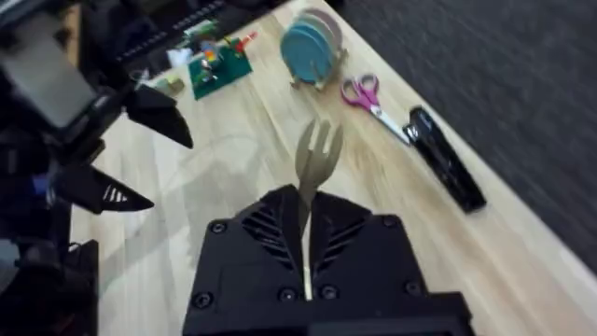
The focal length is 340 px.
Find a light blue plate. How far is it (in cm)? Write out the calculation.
Position in the image: (303, 46)
Opposite edges: (286, 32), (327, 73)
Apparent size = sqrt((327 - 286)^2 + (73 - 32)^2) = 58 px
Physical size ≈ 11.2 cm
Depth = focal length * physical size / apparent size = 340 * 11.2 / 58 = 65.7 cm
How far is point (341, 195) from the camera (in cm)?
57.7
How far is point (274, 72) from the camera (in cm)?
80.0
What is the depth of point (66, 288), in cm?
57.7
